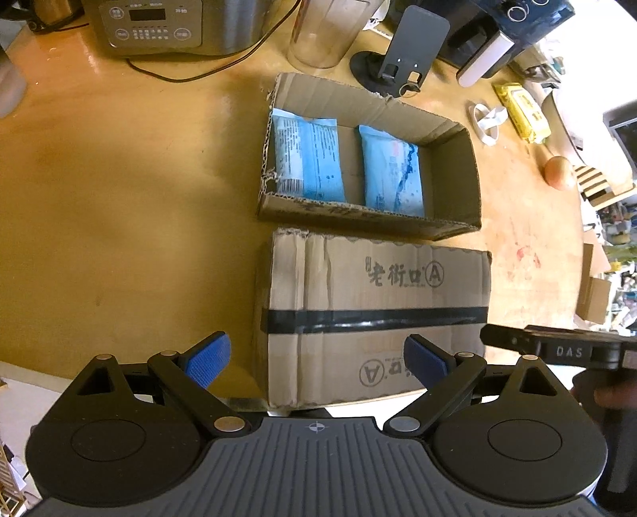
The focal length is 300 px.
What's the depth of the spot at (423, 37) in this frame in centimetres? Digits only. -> 25
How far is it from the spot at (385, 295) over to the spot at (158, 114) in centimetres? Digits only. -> 30
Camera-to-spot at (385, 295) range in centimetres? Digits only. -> 23
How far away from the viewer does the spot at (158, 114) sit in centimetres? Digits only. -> 26
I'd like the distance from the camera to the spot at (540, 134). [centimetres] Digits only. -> 42
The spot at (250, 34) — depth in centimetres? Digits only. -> 24
